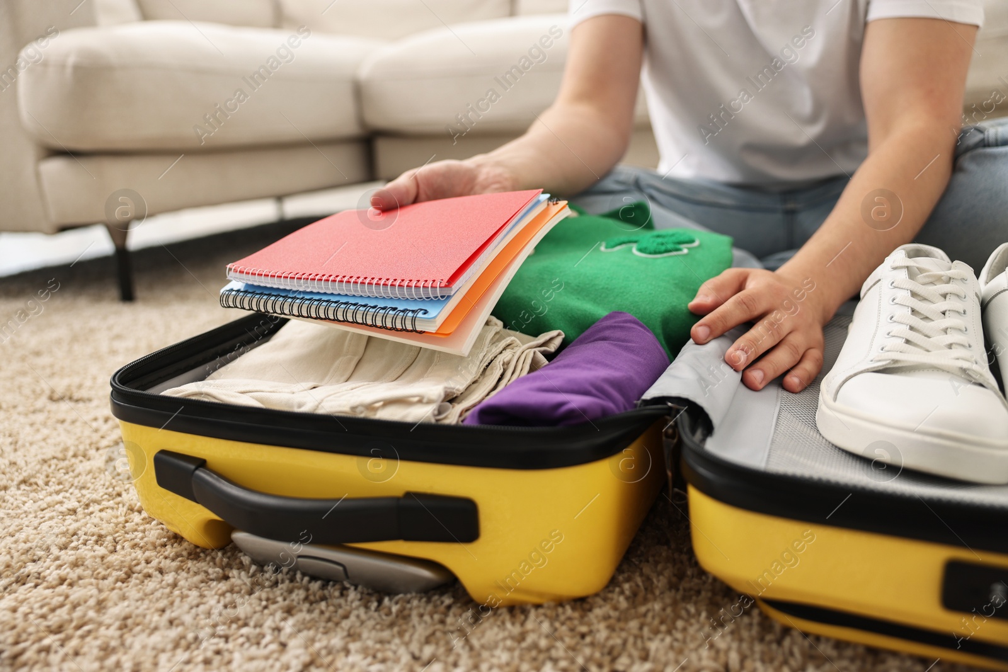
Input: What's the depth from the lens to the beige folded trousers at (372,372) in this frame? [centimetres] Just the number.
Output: 67.6
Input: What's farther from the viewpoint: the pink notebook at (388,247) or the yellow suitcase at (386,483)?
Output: pink notebook
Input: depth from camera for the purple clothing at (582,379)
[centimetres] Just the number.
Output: 57.4
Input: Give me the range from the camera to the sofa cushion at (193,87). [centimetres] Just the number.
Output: 142.5
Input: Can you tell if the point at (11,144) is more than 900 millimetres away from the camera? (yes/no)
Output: Yes.
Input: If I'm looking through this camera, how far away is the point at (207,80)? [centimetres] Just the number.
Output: 145.0
